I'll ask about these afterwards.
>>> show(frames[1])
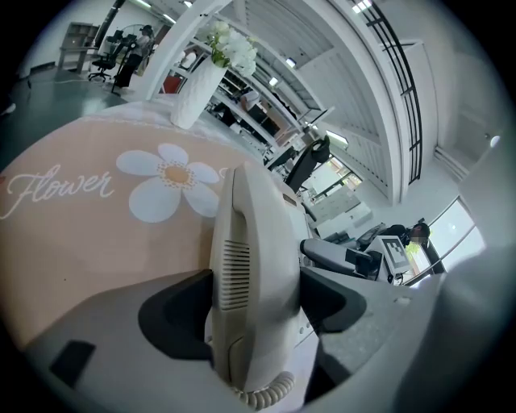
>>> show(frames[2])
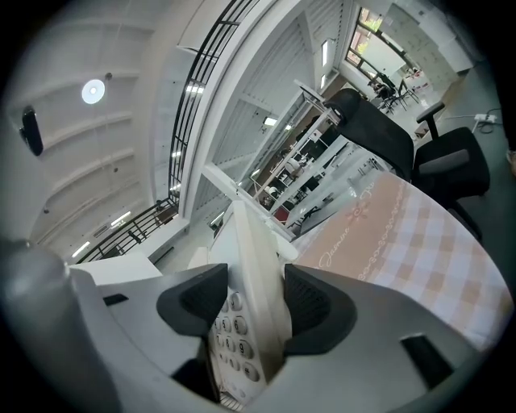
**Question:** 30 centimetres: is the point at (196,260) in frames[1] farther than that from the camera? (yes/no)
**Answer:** No.

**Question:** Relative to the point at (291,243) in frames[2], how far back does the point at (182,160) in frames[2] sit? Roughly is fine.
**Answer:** From the viewpoint, the point at (182,160) in frames[2] is farther than the point at (291,243) in frames[2] by approximately 212 centimetres.

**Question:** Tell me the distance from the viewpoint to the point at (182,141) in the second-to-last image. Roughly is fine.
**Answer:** The point at (182,141) in the second-to-last image is at a depth of 23 centimetres.

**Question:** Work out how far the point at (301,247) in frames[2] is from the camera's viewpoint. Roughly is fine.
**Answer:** The point at (301,247) in frames[2] has a depth from the camera of 56 centimetres.

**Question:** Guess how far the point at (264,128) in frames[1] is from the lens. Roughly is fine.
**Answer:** From the lens, the point at (264,128) in frames[1] is about 185 centimetres away.

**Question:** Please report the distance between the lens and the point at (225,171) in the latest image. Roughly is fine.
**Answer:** In camera coordinates, the point at (225,171) in the latest image has a depth of 355 centimetres.

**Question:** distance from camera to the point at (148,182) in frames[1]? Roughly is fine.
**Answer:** The point at (148,182) in frames[1] is at a depth of 13 centimetres.

